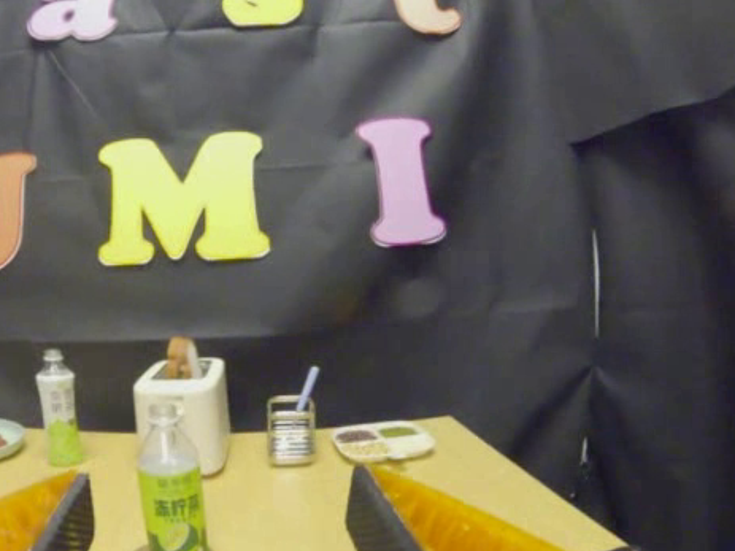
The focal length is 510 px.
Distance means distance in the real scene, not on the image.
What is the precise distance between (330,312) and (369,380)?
0.553 ft

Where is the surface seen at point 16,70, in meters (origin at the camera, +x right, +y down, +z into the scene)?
(-0.715, -0.521, 0.821)

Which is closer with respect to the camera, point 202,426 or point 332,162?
point 202,426

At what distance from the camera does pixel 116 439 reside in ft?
2.452

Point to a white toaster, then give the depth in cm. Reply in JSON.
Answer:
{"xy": [196, 407], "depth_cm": 62.9}

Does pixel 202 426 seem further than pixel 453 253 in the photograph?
No

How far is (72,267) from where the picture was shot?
2.764 feet

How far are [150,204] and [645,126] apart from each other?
3.258ft

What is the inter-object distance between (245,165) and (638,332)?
0.876m

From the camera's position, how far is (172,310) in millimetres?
886

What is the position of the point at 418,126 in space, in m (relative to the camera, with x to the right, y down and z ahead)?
(0.117, -0.343, 1.007)

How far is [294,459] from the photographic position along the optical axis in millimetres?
683

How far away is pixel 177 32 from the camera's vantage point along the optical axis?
91.0 centimetres

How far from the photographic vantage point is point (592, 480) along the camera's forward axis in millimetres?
1005

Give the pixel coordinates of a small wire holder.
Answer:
[291,431]

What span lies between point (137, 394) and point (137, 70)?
74.0 cm

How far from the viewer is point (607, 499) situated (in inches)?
37.37

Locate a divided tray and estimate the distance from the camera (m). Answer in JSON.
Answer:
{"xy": [383, 443], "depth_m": 0.751}

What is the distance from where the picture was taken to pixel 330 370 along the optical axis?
0.949 meters

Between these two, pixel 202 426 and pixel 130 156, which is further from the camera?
pixel 130 156
